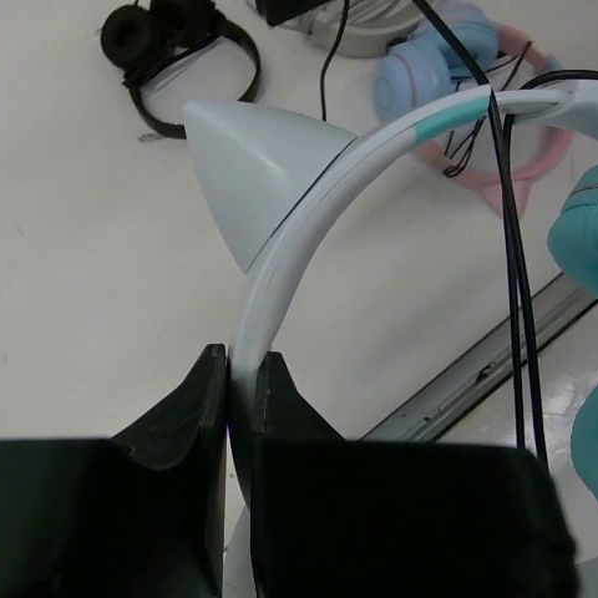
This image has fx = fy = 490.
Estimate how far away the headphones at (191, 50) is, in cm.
54.4
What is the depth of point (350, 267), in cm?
48.9
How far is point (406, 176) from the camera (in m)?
0.513
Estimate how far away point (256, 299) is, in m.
0.125
